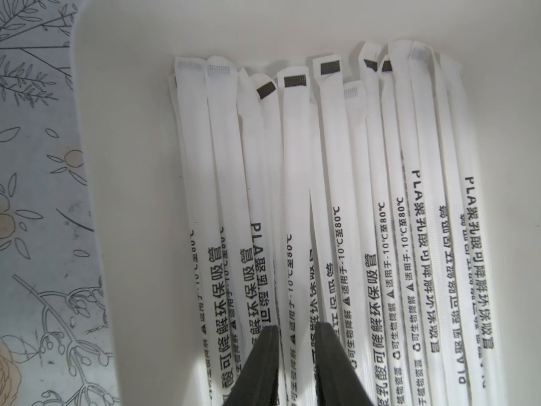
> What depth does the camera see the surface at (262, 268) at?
10.4 cm
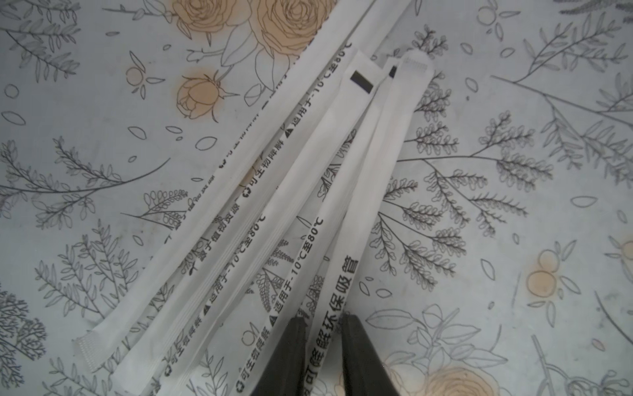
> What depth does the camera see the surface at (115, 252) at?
9.6 cm
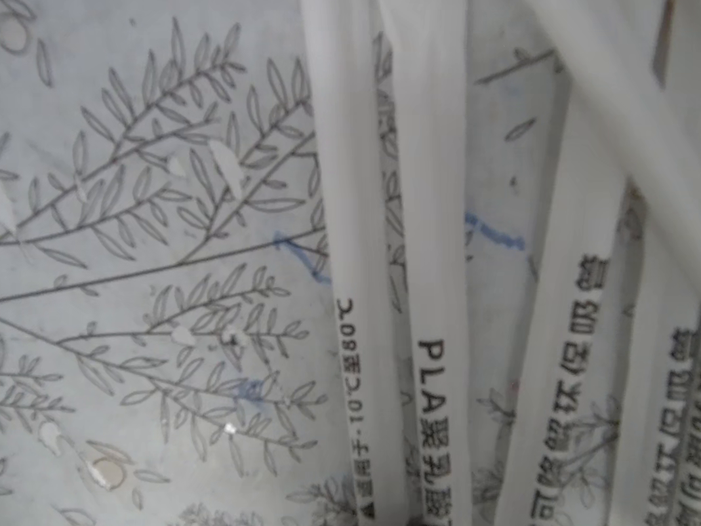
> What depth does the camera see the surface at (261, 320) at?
9.1 cm
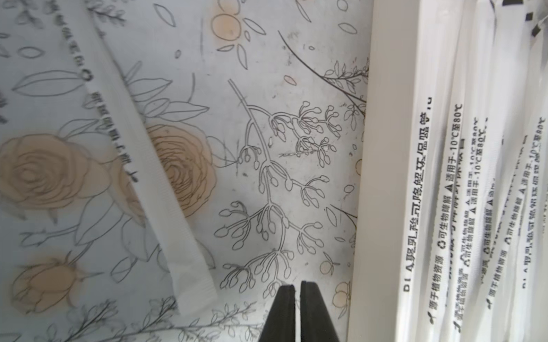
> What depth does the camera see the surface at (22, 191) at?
9.1 cm
